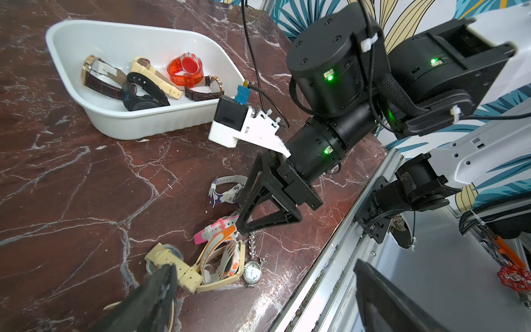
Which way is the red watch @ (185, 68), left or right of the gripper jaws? left
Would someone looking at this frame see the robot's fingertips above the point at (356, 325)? yes
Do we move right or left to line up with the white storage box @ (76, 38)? left
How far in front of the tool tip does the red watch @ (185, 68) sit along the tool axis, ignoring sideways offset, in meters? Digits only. 0.334
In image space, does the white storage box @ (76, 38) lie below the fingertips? no
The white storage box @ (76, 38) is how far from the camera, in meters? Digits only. 0.251
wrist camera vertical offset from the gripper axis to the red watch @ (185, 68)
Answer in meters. up by 0.082
